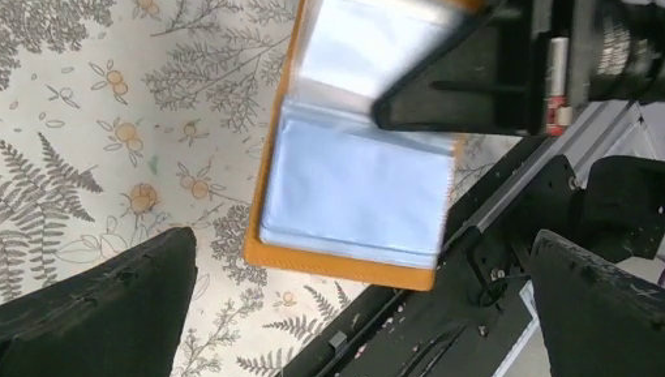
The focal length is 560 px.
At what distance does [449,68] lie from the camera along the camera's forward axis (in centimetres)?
27.8

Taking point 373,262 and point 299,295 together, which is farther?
point 299,295

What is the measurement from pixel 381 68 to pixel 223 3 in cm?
19.7

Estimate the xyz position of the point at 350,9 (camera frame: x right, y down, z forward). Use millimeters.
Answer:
(9, -85, 264)

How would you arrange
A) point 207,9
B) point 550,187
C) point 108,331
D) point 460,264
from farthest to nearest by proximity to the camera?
point 550,187 > point 460,264 > point 207,9 > point 108,331

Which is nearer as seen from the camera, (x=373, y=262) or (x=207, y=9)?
(x=373, y=262)

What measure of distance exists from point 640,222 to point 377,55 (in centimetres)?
30.1

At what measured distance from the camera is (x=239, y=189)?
410 millimetres

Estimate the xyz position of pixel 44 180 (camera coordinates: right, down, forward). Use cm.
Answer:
(-17.0, -0.5, 34.2)

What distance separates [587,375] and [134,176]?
320mm

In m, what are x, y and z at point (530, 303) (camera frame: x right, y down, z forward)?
(0.202, 0.117, 0.563)

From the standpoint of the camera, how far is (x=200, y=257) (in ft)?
1.27

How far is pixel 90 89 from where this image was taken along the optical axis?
362 millimetres

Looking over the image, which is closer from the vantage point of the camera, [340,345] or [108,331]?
[108,331]

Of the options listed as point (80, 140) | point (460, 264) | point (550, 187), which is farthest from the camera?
point (550, 187)

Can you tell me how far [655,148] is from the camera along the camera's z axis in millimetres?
762

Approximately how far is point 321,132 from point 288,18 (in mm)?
215

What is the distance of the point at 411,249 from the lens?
0.934 feet

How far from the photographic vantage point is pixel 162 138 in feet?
1.26

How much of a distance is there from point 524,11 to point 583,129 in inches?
17.64

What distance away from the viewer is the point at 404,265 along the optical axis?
11.18 inches

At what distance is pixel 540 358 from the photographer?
0.56 m

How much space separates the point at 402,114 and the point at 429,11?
54 millimetres
